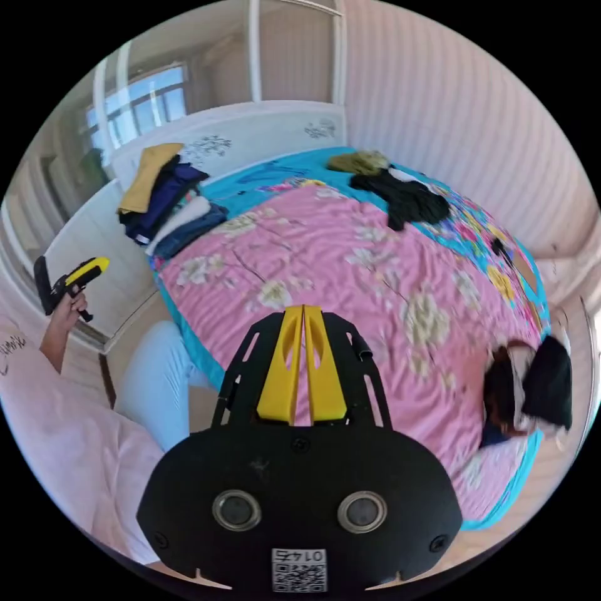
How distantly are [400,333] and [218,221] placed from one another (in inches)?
29.63

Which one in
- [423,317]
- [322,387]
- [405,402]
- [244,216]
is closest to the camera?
[322,387]

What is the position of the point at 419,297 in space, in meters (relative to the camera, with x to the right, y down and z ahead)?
(0.347, -0.027, 0.446)

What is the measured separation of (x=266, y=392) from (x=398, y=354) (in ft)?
1.29

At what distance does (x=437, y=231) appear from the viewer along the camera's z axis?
2.036 feet

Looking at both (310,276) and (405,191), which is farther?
(405,191)

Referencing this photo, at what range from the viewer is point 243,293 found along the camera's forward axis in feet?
1.49

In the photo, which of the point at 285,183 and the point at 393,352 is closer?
the point at 393,352

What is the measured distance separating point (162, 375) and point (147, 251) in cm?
48.0

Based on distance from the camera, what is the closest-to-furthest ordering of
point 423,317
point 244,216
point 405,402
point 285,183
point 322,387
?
point 322,387, point 405,402, point 423,317, point 244,216, point 285,183

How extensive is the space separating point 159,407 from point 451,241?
1179 mm

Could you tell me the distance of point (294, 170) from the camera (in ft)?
3.10

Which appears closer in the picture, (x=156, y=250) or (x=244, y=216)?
(x=156, y=250)

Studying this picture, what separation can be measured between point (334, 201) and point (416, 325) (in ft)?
1.99

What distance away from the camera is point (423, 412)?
0.931 ft

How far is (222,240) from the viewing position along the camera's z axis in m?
0.57

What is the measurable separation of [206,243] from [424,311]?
0.75 meters

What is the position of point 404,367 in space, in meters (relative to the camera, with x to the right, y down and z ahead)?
(0.236, 0.140, 0.346)

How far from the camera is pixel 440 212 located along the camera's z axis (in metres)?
0.67

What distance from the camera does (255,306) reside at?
17.17 inches

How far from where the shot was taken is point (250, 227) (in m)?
0.61

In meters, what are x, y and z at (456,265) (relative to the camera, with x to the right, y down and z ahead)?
(0.585, -0.155, 0.497)

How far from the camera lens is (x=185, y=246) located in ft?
1.90
